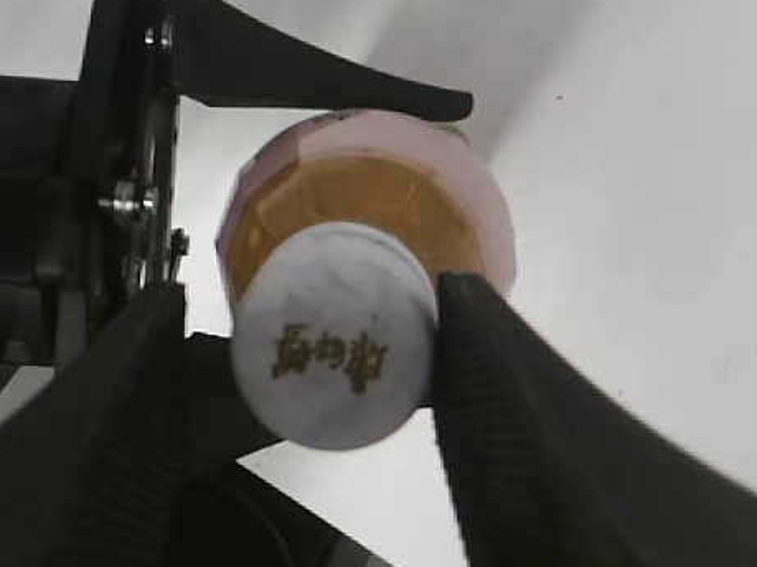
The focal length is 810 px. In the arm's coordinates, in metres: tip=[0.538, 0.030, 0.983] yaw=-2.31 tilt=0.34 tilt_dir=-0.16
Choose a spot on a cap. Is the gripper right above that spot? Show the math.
Cap: pixel (333, 360)
Where the gripper would land: (310, 339)
Offset right in the picture ≈ 0.006 m
Offset up in the picture ≈ 0.001 m
Picture right, in the arm's axes = (cos(yaw), sin(yaw)) = (cos(-2.31), sin(-2.31)) = (-0.674, -0.739)
Picture up, in the arm's axes = (-sin(yaw), cos(yaw)) = (0.739, -0.674)
Move = offset right · picture right + offset up · picture up = 0.006 · (-0.674, -0.739) + 0.001 · (0.739, -0.674) = (-0.003, -0.005) m
Goal = tip + move = (0.538, 0.030) + (-0.003, -0.005) = (0.535, 0.025) m
Distance to move = √((-0.003)² + (-0.005)²) = 0.006 m
Lined up (within 0.02 m)? 0.006 < 0.02, so yes
